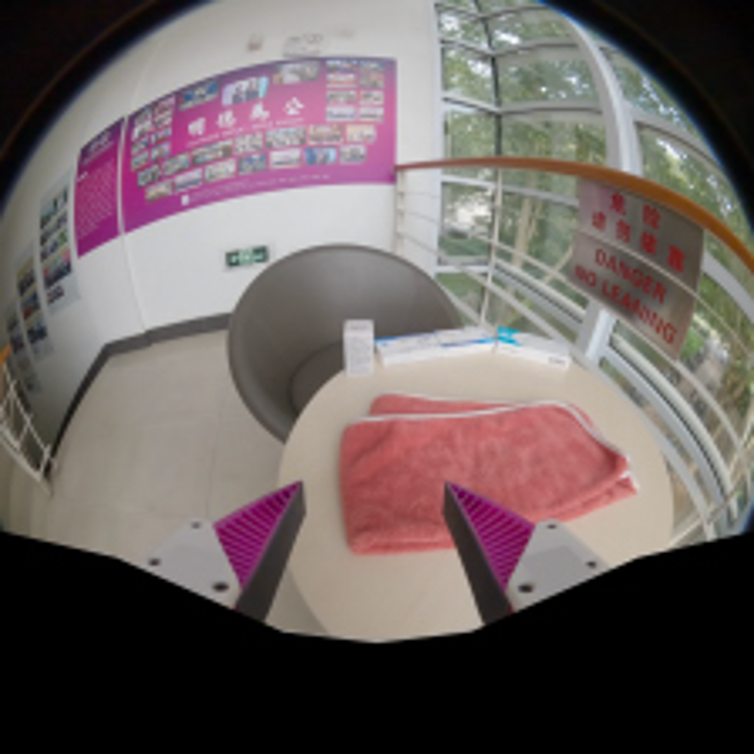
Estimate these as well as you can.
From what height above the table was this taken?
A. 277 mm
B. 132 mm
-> A.
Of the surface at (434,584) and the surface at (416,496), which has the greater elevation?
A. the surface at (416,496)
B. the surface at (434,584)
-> A.
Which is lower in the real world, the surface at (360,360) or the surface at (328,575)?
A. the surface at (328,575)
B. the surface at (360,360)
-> A.
